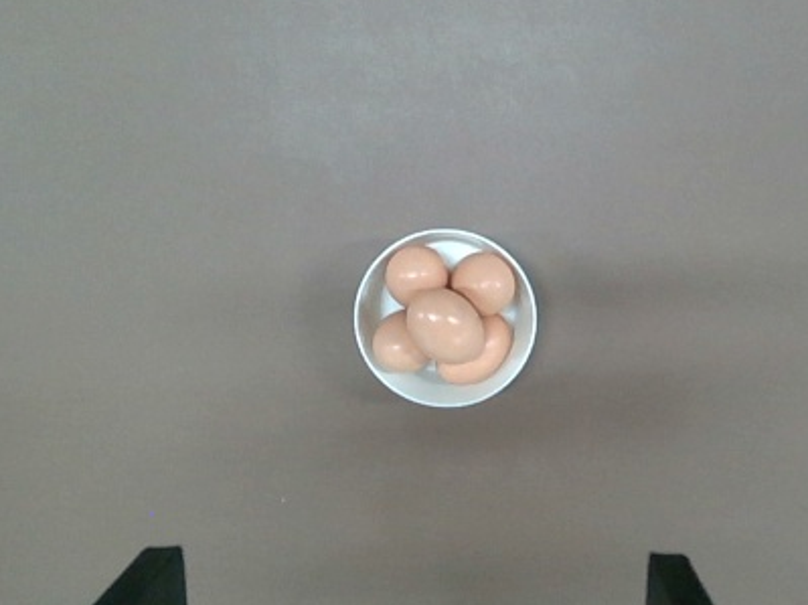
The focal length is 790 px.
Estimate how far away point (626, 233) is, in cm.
54.7
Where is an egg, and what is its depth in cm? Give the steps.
Position in the image: (444, 326)
Edges: (408, 325), (482, 325)
Apparent size = 482 − 408 = 74 px
True size ≈ 4.7 cm
Distance = focal length × true size / apparent size = 790 × 4.7 / 74 = 50.2 cm
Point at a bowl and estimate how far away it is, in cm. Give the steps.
Position in the image: (422, 387)
Edges: (355, 318), (535, 318)
Apparent size = 535 − 355 = 180 px
True size ≈ 12.0 cm
Distance = focal length × true size / apparent size = 790 × 12.0 / 180 = 52.7 cm
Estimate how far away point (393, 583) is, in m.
0.592
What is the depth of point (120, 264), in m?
0.554
